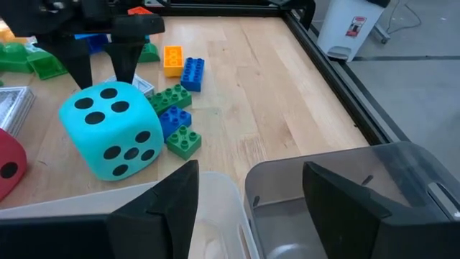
Query: Suppose something hits the blue brick at (192, 73) on the side next to the cyan die at (108, 114). Does the blue brick at (192, 73) move right or left in the image?
Result: Right
Query: Which direction, left or right, would the blue brick at (192, 73) need to go to end up on the other side of the cyan die at (108, 114) as seen by the camera?
Result: Left
Query: A horizontal line sweeps up the photo from the bottom edge. Which of the cyan die at (108, 114) or the orange brick at (173, 57) does it touch first?
Result: The cyan die
Query: Ranking the objects by how close they appear to the image's bottom edge, closest first, does the cyan die at (108, 114) rank above the blue brick at (192, 73)?
Result: Yes
Query: Consider two claims. First: the blue brick at (192, 73) is farther from the lens than the cyan die at (108, 114). Second: the cyan die at (108, 114) is farther from the lens than the blue brick at (192, 73). Which one is correct, the second claim or the first claim?
Result: The first claim
Query: Would a rule saying the gripper must be to the left of the orange brick at (173, 57), in the camera's view, be satisfied?
Result: No
